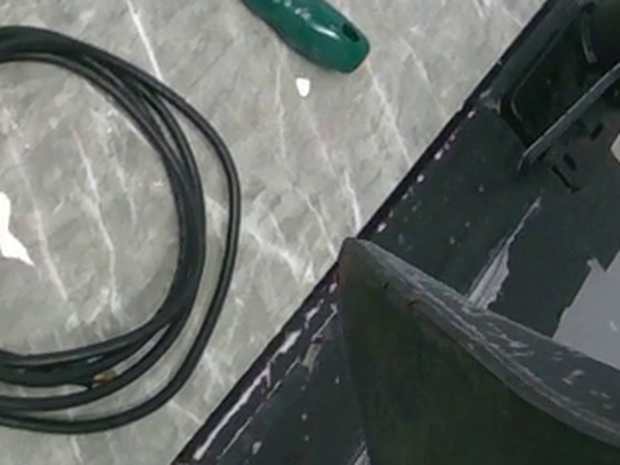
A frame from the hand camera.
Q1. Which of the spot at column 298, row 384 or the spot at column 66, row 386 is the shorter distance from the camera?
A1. That's the spot at column 66, row 386.

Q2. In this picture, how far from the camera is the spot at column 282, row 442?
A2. Close to 40.1 cm.

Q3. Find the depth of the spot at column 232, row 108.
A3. Roughly 42.1 cm.

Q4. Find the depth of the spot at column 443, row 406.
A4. The spot at column 443, row 406 sits about 10.9 cm away.

